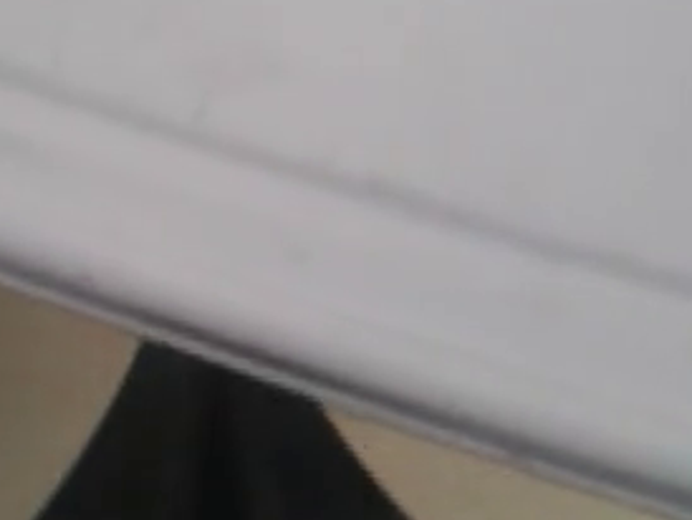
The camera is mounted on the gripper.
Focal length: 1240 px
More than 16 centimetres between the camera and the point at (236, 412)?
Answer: no
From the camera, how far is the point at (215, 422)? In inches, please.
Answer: 4.0 inches
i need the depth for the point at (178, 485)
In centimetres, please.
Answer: 9.1 centimetres
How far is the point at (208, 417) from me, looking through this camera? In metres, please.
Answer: 0.101 metres
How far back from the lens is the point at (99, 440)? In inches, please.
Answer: 3.8 inches
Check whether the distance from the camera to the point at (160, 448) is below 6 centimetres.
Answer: no
